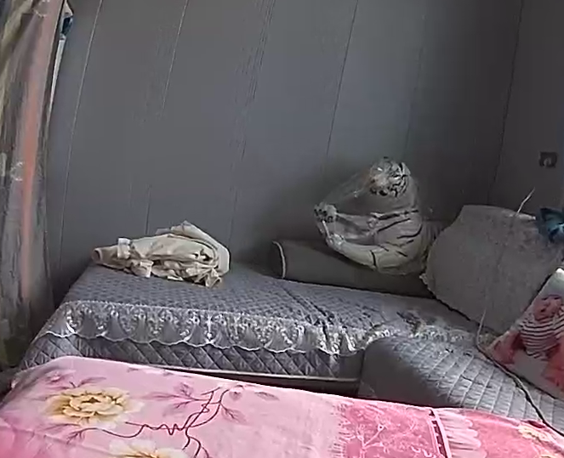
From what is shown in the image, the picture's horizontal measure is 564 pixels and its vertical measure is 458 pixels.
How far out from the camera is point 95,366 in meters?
0.681

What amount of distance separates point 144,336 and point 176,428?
3.056 feet

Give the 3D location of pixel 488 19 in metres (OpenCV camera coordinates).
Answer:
(1.096, -1.235, 2.635)

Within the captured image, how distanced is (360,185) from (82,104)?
131.9cm

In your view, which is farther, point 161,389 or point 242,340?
point 242,340

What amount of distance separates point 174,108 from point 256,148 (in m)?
0.431

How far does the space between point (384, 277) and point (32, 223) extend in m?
1.518

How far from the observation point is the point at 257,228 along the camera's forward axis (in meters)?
2.498

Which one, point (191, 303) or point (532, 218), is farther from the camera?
point (532, 218)

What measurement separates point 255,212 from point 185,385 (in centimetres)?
185.5

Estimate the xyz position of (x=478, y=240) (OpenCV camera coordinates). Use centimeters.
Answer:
(86.5, 3.0, 221.3)

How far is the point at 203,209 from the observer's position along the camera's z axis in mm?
2438

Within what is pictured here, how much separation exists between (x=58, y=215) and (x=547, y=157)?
2.339 metres

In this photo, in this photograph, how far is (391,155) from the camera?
102.70 inches

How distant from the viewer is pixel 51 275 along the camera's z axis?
7.422ft

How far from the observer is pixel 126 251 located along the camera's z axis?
1.870 metres

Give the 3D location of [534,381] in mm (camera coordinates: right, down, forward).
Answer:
(701, 409, 1287)

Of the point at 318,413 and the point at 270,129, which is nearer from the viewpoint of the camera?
the point at 318,413

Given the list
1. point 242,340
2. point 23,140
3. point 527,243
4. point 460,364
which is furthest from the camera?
point 527,243

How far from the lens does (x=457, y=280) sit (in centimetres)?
218.0

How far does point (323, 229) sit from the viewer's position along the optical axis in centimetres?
231.7

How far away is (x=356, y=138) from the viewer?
255.8 cm

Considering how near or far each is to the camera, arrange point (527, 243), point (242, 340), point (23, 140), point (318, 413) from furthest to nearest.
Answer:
point (527, 243) > point (23, 140) > point (242, 340) > point (318, 413)
